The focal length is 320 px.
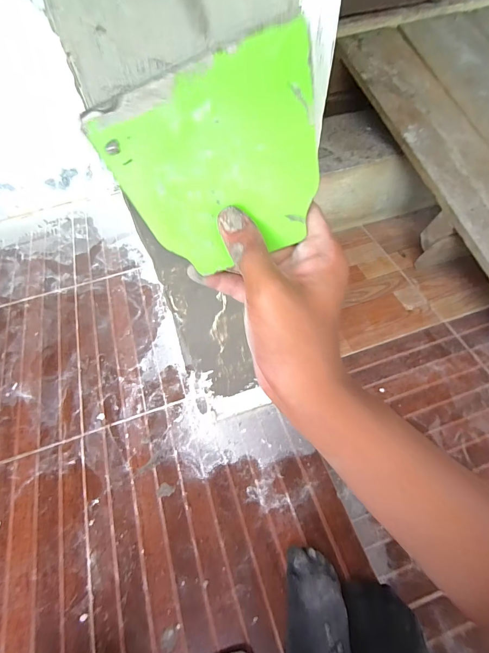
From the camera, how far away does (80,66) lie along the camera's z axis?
0.167 m

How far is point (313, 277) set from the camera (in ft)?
0.613

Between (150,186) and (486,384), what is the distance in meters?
0.731

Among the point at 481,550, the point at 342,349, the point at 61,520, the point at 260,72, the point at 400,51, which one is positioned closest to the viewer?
the point at 260,72

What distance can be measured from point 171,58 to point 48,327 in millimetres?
734

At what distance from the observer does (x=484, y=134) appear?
0.745 m

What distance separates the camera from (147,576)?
18.59 inches

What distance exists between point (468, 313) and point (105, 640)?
87.9cm

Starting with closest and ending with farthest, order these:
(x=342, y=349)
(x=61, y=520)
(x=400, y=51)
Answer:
(x=61, y=520) → (x=342, y=349) → (x=400, y=51)

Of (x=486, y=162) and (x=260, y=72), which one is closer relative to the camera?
(x=260, y=72)

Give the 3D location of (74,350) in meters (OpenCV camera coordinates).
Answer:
(-0.378, 0.054, 0.716)

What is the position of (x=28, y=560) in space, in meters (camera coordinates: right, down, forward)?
(-0.333, 0.360, 0.490)

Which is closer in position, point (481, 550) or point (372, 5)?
point (481, 550)

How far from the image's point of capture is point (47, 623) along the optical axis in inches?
17.49

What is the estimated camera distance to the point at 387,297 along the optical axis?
0.787m

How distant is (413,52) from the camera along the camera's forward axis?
82.0 centimetres

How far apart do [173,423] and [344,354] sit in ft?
1.263

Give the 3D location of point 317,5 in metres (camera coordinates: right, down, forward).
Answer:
(0.040, -0.175, 0.179)

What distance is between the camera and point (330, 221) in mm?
863

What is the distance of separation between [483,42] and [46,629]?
4.879 ft

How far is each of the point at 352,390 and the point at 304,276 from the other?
7.1 cm

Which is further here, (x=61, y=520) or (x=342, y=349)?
(x=342, y=349)

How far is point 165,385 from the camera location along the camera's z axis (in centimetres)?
65.0
